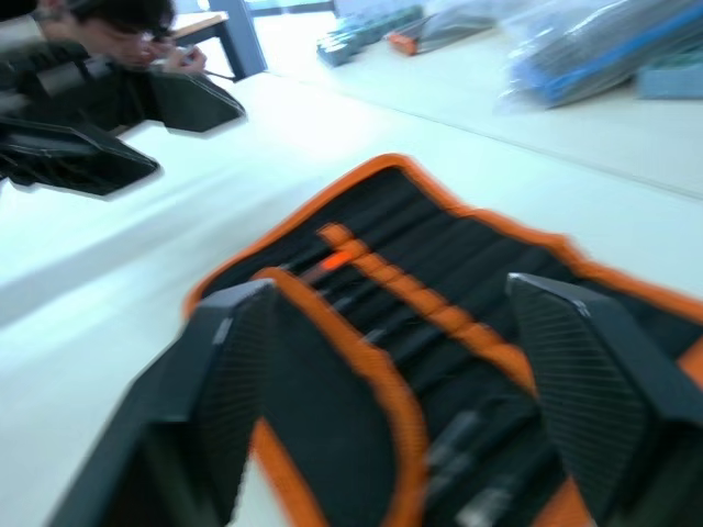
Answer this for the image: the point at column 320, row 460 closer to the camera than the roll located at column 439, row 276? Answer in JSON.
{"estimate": true}
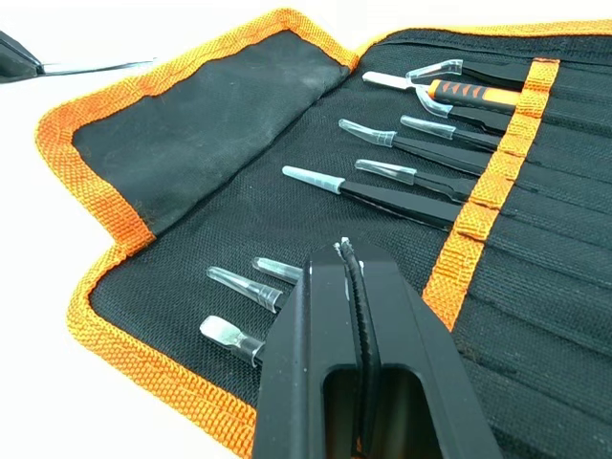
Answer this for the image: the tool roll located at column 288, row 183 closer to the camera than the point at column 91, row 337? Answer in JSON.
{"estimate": false}
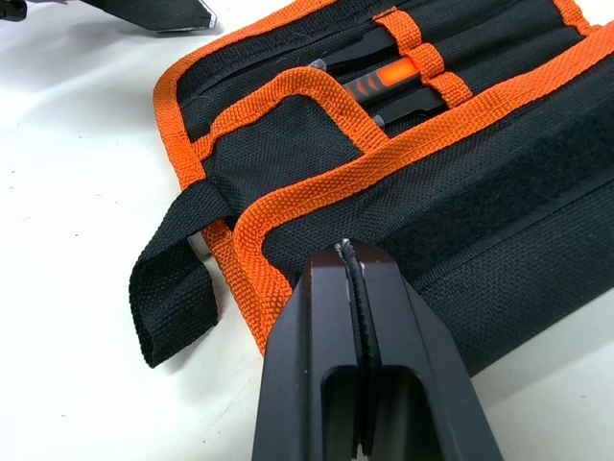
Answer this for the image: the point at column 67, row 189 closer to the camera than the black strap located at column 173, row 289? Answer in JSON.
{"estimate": false}
